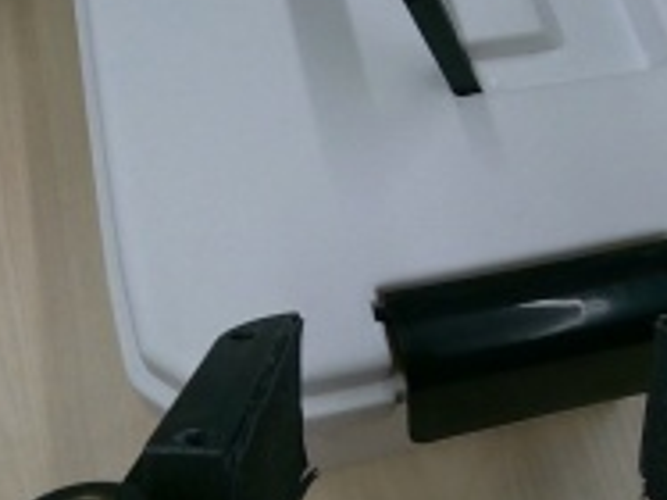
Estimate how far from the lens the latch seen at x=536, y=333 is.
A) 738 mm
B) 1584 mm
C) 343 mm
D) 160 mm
D
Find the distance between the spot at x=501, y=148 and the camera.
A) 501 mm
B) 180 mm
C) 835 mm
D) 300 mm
B
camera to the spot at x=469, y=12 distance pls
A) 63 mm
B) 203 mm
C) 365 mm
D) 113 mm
B
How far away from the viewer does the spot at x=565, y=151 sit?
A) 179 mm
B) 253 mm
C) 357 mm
A
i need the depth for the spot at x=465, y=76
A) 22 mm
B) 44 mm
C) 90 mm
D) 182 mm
D
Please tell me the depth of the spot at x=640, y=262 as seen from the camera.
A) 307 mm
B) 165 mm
B
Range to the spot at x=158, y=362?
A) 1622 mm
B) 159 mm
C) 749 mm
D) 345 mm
B
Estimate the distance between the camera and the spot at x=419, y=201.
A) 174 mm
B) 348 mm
A
